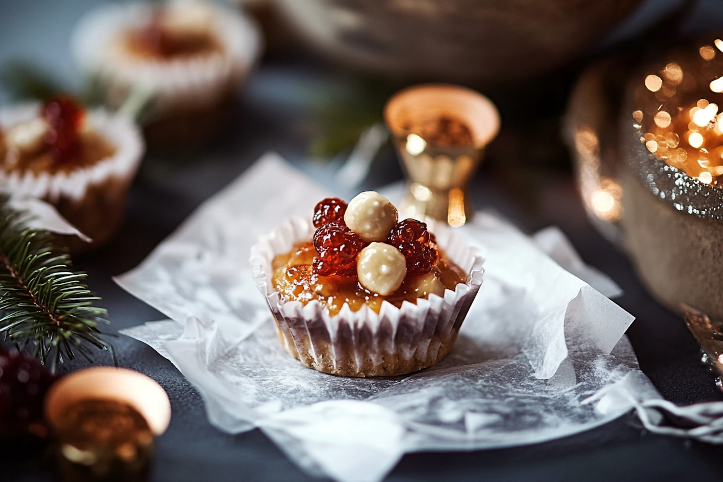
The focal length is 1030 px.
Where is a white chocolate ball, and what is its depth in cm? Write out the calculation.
Pixel: (371, 216)
Edge pixels: (349, 202), (390, 230)
Size in the image = √((390 − 349)² + (230 − 202)²) = 50 px
True size ≈ 1.4 cm
Distance from the camera = focal length × true size ÷ size in the image = 1030 × 1.4 ÷ 50 = 28.8 cm
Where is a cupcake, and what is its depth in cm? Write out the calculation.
Pixel: (366, 287)
Edge pixels: (253, 272), (472, 300)
Size in the image = √((472 − 253)² + (300 − 272)²) = 221 px
True size ≈ 6.2 cm
Distance from the camera = focal length × true size ÷ size in the image = 1030 × 6.2 ÷ 221 = 28.9 cm
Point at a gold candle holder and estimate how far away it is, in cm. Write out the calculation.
Pixel: (440, 147)
Edge pixels: (439, 220), (442, 84)
Size in the image = √((442 − 439)² + (220 − 84)²) = 136 px
True size ≈ 4.6 cm
Distance from the camera = focal length × true size ÷ size in the image = 1030 × 4.6 ÷ 136 = 34.8 cm
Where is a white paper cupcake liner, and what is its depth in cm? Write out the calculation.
Pixel: (367, 327)
Edge pixels: (270, 307), (462, 320)
Size in the image = √((462 − 270)² + (320 − 307)²) = 192 px
True size ≈ 5.5 cm
Distance from the camera = focal length × true size ÷ size in the image = 1030 × 5.5 ÷ 192 = 29.5 cm
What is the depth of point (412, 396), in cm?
27.9
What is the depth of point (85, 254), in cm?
34.6
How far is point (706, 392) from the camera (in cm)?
29.1
